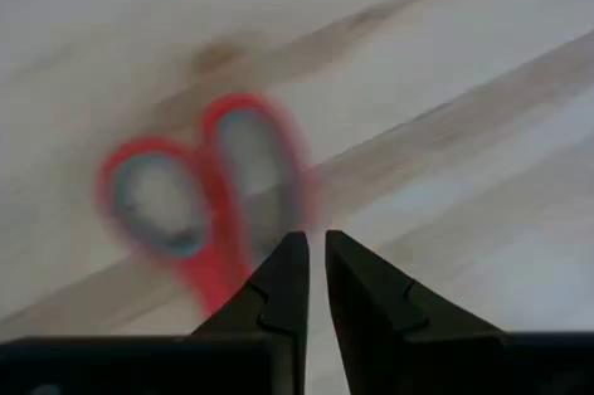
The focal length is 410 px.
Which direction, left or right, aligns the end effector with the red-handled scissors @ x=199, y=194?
left
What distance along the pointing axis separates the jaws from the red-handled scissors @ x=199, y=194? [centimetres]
4.4
